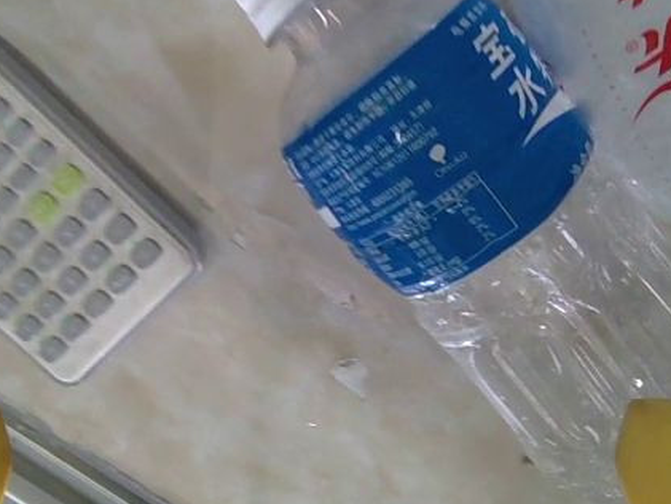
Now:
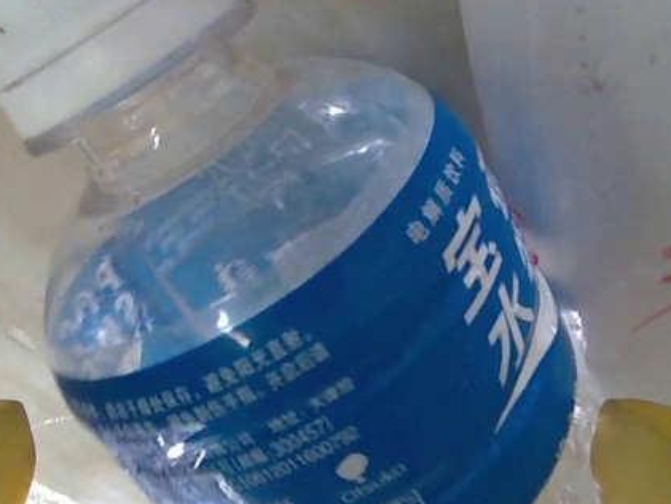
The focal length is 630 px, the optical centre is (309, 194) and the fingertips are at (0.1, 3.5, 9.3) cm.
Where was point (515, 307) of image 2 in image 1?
[528, 82]
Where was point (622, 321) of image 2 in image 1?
[624, 112]
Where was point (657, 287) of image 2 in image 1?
[634, 78]
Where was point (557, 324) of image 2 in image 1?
[569, 107]
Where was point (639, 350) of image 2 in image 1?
[646, 137]
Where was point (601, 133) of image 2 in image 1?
out of view
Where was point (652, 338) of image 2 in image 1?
[648, 125]
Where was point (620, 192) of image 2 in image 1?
[586, 13]
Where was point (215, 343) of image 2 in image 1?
[362, 88]
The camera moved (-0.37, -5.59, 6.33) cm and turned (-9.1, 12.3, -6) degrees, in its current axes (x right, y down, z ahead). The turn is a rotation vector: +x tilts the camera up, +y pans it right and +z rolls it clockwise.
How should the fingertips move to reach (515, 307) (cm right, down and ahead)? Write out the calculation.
In image 1: (528, 82)
Lens distortion: small
Without the rotation = (528, 82) rotated by (9.1, -12.3, 6) degrees = (406, 0)
Parallax in y = 0 - 307 = -307 px
Pixels from centre = 0 - 194 = -194 px
Depth = (focal length · move down - pixels from centre · move ahead) / parallax = (630 · (-5.59) - (-194) · 6.33) / (-307) = (-3521.7 - (-1228.02)) / (-307) = -2293.68 / (-307) = 7.5 cm
Right of the camera = (x - centre x) · depth / focal length = (515 - 309) · 7.5 / 630 = 2.5 cm
Down from the camera = (y - centre y) · depth / focal length = (307 - 194) · 7.5 / 630 = 1.3 cm
Offset = (right, down, depth) - fingertips = (2.5, 1.3, 7.5) - (0.1, 3.5, 9.3) = (2.4, -2.2, -1.8) cm
Is that point where the fingertips would close? no
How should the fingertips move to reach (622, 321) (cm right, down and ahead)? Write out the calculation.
In image 1: (624, 112)
Lens distortion: small
Without the rotation = (624, 112) rotated by (9.1, -12.3, 6) degrees = (487, 43)
Parallax in y = 43 - 321 = -278 px
Pixels from centre = 43 - 194 = -151 px
Depth = (focal length · move down - pixels from centre · move ahead) / parallax = (630 · (-5.59) - (-151) · 6.33) / (-278) = (-3521.7 - (-955.83)) / (-278) = -2565.87 / (-278) = 9.2 cm
Right of the camera = (x - centre x) · depth / focal length = (622 - 309) · 9.2 / 630 = 4.6 cm
Down from the camera = (y - centre y) · depth / focal length = (321 - 194) · 9.2 / 630 = 1.9 cm
Offset = (right, down, depth) - fingertips = (4.6, 1.9, 9.2) - (0.1, 3.5, 9.3) = (4.5, -1.6, -0.1) cm
Is that point where the fingertips would close? maybe
